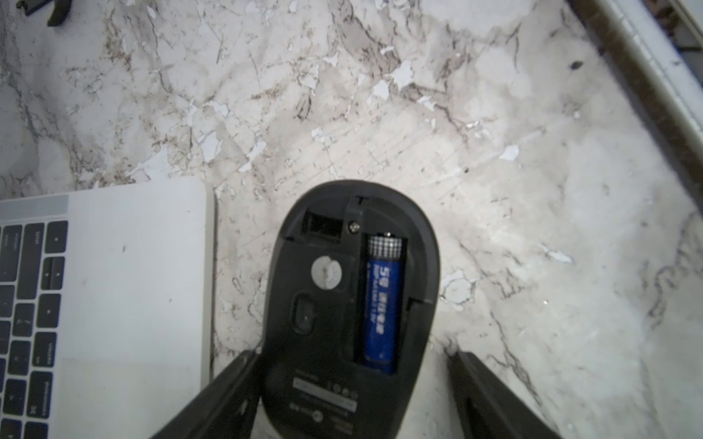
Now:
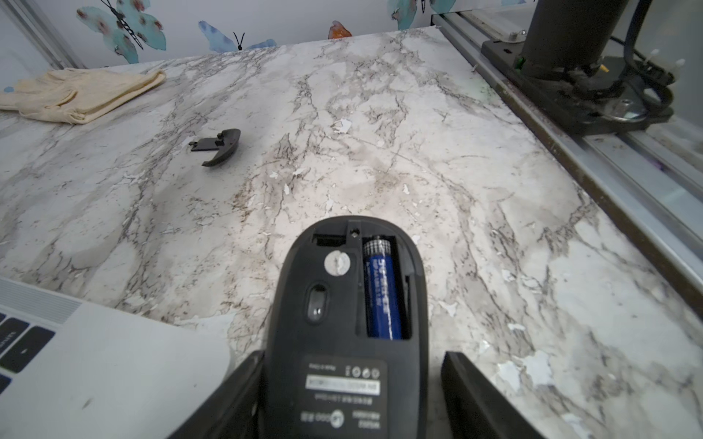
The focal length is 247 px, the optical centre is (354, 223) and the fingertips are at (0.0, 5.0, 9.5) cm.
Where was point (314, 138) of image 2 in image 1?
out of view
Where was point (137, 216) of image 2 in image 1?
[32, 113]
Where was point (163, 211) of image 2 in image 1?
[51, 97]
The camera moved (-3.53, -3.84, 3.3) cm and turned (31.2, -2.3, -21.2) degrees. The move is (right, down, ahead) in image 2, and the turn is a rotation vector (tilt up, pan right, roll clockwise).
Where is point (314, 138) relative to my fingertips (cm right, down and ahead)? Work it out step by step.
Match in image 1: out of view, so can't triangulate
Estimated depth ≈ 22.2 cm
Right of the camera ≈ -3.6 cm
Down from the camera ≈ -7.1 cm
Offset = (right, down, depth) - fingertips = (-3.6, -7.1, 22.2) - (0.0, 5.0, 9.5) = (-3.6, -12.1, 12.7) cm
Between the fingers? no
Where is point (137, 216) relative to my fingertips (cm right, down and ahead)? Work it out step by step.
Match in image 1: (32, 113)
Lens distortion: small, but non-square pixels can throw off triangulation
Estimated depth ≈ 17.9 cm
Right of the camera = (x - centre x) * depth / focal length = (137 - 354) * 17.9 / 247 = -15.7 cm
Down from the camera = (y - centre y) * depth / focal length = (216 - 223) * 17.9 / 247 = -0.5 cm
Offset = (right, down, depth) - fingertips = (-15.7, -0.5, 17.9) - (0.0, 5.0, 9.5) = (-15.7, -5.5, 8.4) cm
Between the fingers? no
